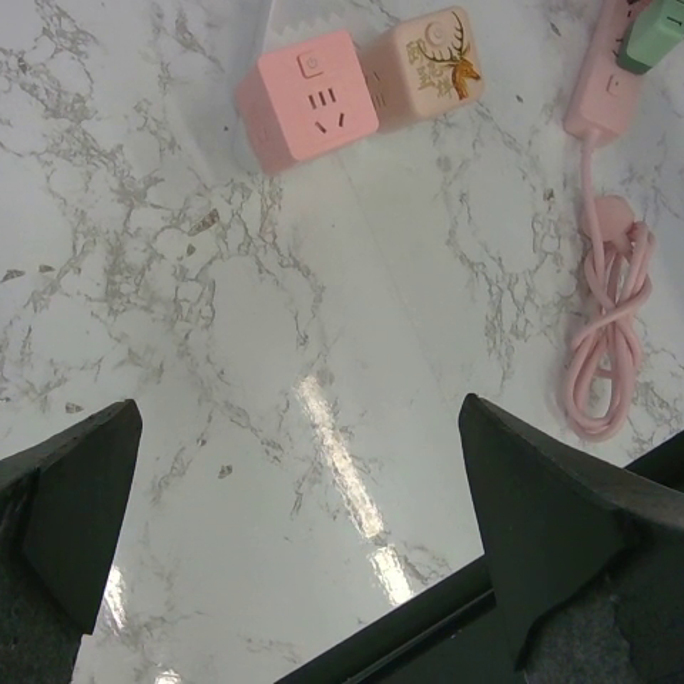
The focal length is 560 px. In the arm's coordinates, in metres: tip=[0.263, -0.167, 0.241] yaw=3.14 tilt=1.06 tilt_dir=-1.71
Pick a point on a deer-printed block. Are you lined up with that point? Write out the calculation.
Deer-printed block: at (421, 67)
Where the gripper would land if lowered straight down: (219, 426)
Offset right in the picture ≈ 0.105 m
Offset up in the picture ≈ 0.208 m
Picture right, in the arm's axes = (cos(yaw), sin(yaw)) = (cos(3.14), sin(3.14)) = (-1.000, 0.002)
Picture up, in the arm's axes = (-sin(yaw), cos(yaw)) = (-0.002, -1.000)
Move = offset right · picture right + offset up · picture up = 0.105 · (-1.000, 0.002) + 0.208 · (-0.002, -1.000) = (-0.105, -0.208) m
Target = tip + move = (0.263, -0.167) + (-0.105, -0.208) = (0.158, -0.375) m
Length of the move = √((-0.105)² + (-0.208)²) = 0.233 m
Lined up (within 0.02 m)? 0.233 ≥ 0.02, so no
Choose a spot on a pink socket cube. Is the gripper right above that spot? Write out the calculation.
Pink socket cube: at (304, 106)
Where the gripper would land if lowered straight down: (219, 426)
Offset right in the picture ≈ 0.034 m
Offset up in the picture ≈ 0.173 m
Picture right, in the arm's axes = (cos(yaw), sin(yaw)) = (cos(3.14), sin(3.14)) = (-1.000, 0.002)
Picture up, in the arm's axes = (-sin(yaw), cos(yaw)) = (-0.002, -1.000)
Move = offset right · picture right + offset up · picture up = 0.034 · (-1.000, 0.002) + 0.173 · (-0.002, -1.000) = (-0.034, -0.173) m
Target = tip + move = (0.263, -0.167) + (-0.034, -0.173) = (0.229, -0.340) m
Length of the move = √((-0.034)² + (-0.173)²) = 0.176 m
Lined up (within 0.02 m)? 0.176 ≥ 0.02, so no
